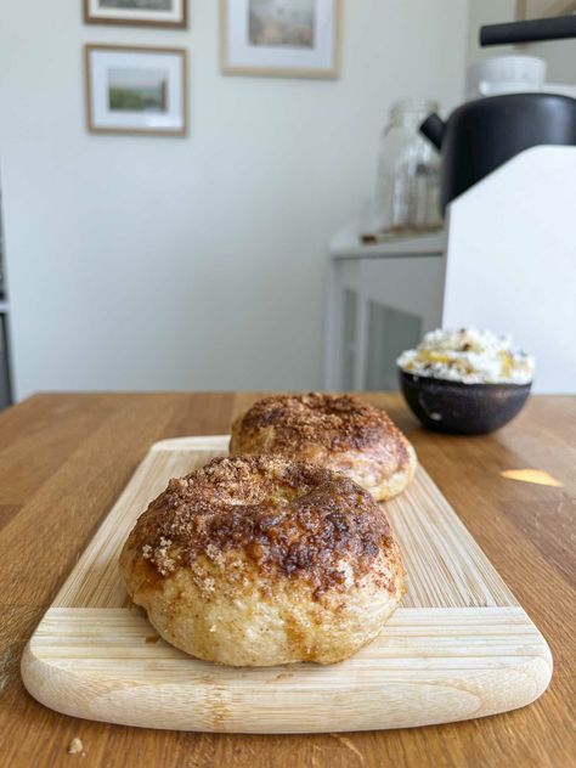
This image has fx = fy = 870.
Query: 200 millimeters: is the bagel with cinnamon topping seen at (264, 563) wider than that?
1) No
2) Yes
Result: 1
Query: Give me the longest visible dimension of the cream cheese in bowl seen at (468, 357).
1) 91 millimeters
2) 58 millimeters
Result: 1
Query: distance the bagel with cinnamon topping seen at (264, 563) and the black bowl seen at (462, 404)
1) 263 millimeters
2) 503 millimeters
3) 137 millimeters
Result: 1
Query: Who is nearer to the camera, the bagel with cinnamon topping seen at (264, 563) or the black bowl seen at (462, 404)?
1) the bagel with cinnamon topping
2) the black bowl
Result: 1
